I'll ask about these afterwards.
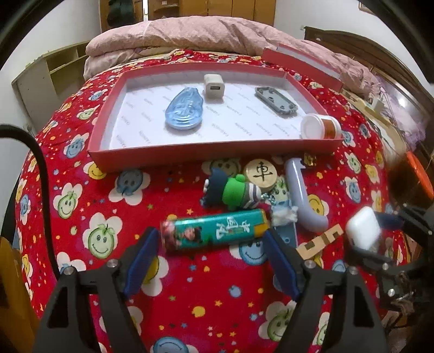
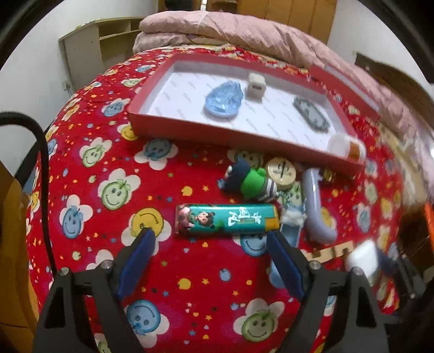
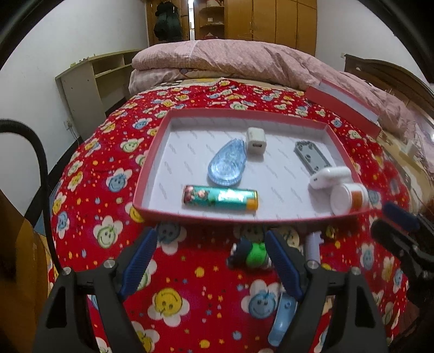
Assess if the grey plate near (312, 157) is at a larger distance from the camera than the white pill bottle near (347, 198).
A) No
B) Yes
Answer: B
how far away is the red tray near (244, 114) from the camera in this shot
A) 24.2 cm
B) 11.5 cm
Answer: A
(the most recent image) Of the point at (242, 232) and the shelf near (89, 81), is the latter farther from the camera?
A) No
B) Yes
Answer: B
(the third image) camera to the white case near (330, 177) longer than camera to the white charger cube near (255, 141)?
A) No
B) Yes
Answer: A
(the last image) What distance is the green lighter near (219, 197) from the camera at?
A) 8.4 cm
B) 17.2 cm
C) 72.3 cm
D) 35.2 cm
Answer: B
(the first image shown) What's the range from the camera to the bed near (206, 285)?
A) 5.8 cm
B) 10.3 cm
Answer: B
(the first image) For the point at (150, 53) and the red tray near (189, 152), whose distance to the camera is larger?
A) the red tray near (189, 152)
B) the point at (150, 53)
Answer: B
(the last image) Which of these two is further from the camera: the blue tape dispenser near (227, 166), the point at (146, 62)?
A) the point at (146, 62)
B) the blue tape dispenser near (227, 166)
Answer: A
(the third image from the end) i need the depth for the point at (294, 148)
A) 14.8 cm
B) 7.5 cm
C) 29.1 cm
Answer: A
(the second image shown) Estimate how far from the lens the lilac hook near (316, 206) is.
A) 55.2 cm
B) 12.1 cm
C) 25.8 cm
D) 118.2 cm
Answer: B
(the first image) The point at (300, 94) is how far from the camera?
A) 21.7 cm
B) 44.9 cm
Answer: A
